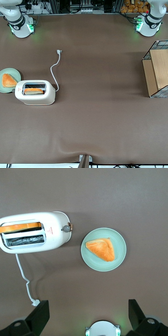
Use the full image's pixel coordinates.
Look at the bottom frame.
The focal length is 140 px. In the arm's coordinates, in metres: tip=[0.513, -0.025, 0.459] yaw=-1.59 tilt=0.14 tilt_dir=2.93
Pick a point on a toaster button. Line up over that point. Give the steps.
Toaster button: pixel (67, 228)
Where the gripper would land: (99, 237)
Error right in the picture ≈ -0.104 m
Error up in the picture ≈ 0.053 m
Picture right, in the arm's axes = (cos(yaw), sin(yaw)) = (cos(-1.59), sin(-1.59)) = (-0.019, -1.000)
Picture up, in the arm's axes = (-sin(yaw), cos(yaw)) = (1.000, -0.019)
Move = error right × picture right + error up × picture up = -0.104 × (-0.019, -1.000) + 0.053 × (1.000, -0.019) = (0.055, 0.103) m
Target = tip + move = (0.513, -0.025) + (0.055, 0.103) = (0.568, 0.078) m
Length of the move = √(0.055² + 0.103²) = 0.117 m
Already lined up (within 0.02 m)? 0.117 ≥ 0.02, so no
